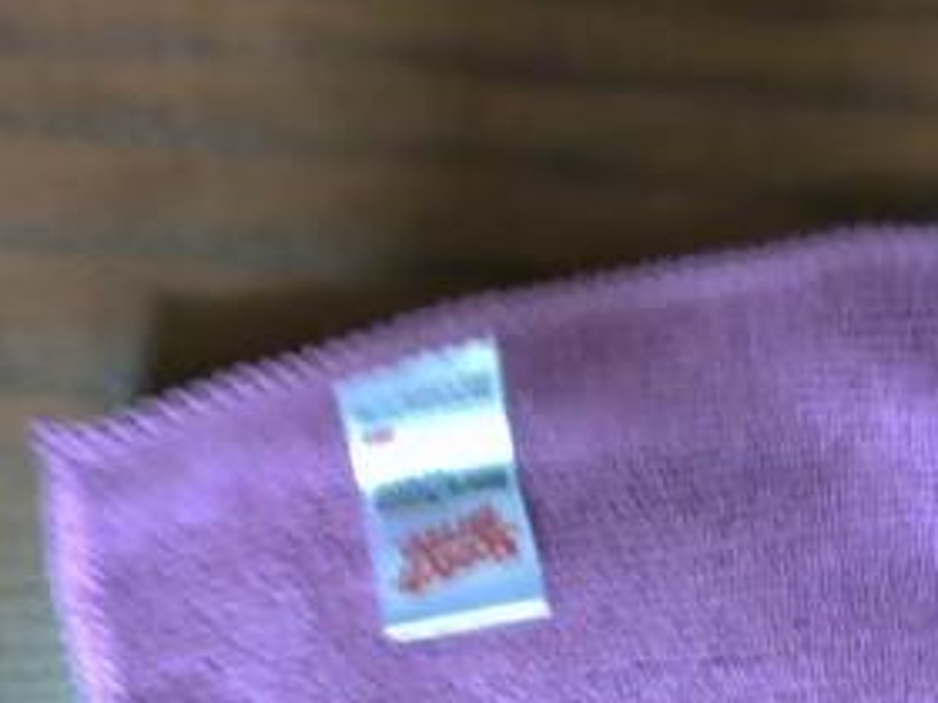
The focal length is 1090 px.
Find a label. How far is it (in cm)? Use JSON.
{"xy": [453, 554], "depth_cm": 14.4}
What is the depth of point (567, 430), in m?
0.143
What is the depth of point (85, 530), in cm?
14.2
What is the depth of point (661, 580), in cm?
14.7
